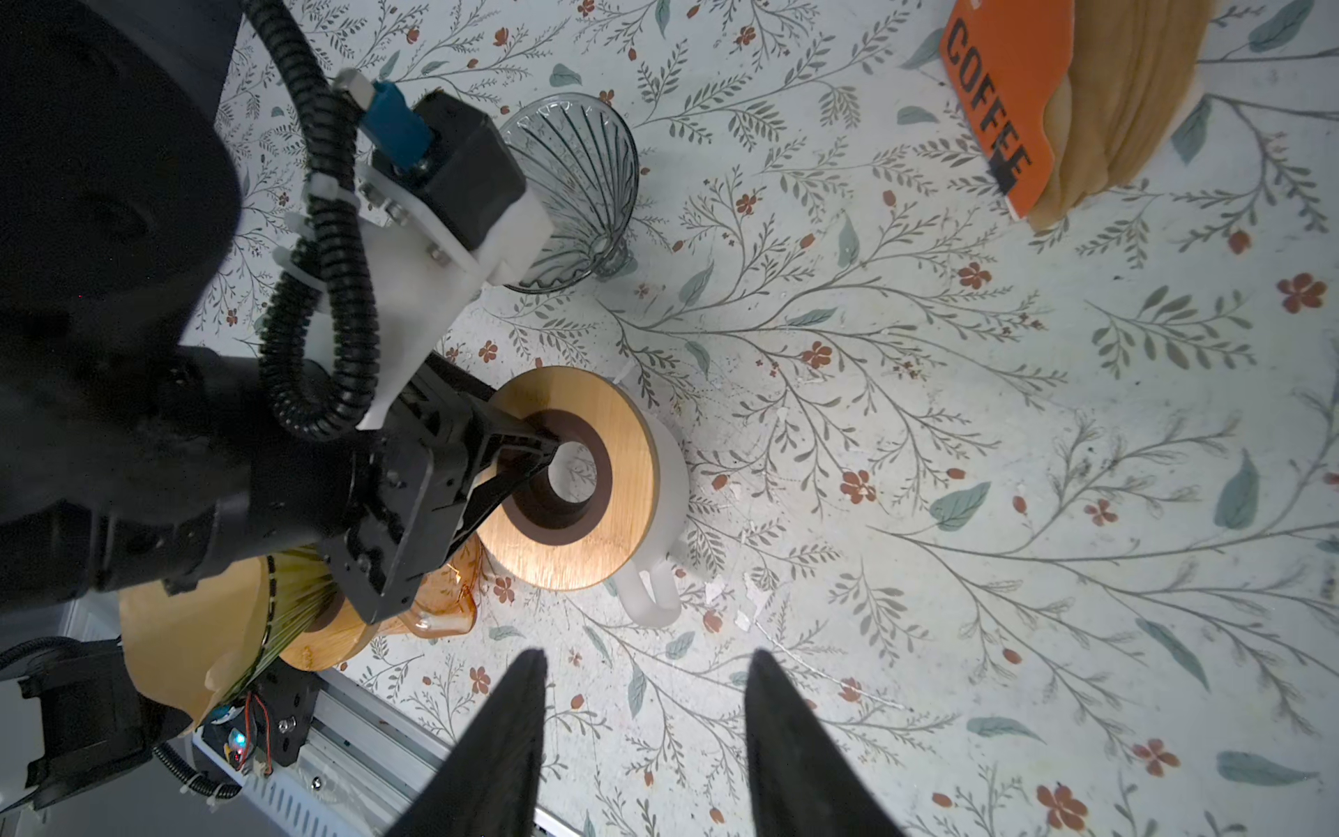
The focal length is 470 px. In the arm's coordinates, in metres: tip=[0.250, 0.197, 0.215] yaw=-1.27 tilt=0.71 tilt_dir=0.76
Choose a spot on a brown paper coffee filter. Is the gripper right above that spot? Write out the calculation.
Brown paper coffee filter: at (192, 635)
Where the gripper would land: (761, 551)
Gap right in the picture ≈ -0.231 m
Gap up in the picture ≈ -0.026 m
Picture right, in the arm's axes = (cos(yaw), sin(yaw)) = (cos(-1.27), sin(-1.27)) = (0.296, -0.955)
Picture up, in the arm's axes = (-sin(yaw), cos(yaw)) = (0.955, 0.296)
Move = gap right × picture right + gap up × picture up = -0.231 × (0.296, -0.955) + (-0.026) × (0.955, 0.296) = (-0.093, 0.213) m
Goal = tip + move = (0.250, 0.197) + (-0.093, 0.213) = (0.157, 0.410) m
Distance to move = √((-0.093)² + 0.213²) = 0.232 m
Lined up (within 0.02 m)? 0.232 ≥ 0.02, so no
